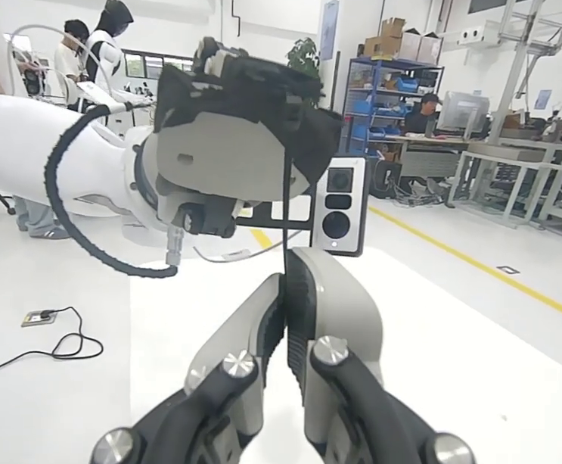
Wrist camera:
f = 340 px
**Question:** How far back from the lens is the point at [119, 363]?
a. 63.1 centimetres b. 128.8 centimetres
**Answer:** b. 128.8 centimetres

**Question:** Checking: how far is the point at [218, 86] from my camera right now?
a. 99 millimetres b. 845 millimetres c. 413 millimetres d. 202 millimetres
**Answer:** a. 99 millimetres

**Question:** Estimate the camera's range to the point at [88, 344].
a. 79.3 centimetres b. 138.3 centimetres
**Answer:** b. 138.3 centimetres

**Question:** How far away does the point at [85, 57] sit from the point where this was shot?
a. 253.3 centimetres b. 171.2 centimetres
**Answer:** a. 253.3 centimetres

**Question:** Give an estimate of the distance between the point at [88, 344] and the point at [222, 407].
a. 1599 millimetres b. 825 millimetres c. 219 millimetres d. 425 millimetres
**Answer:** a. 1599 millimetres

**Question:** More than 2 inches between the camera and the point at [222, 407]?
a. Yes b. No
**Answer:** a. Yes

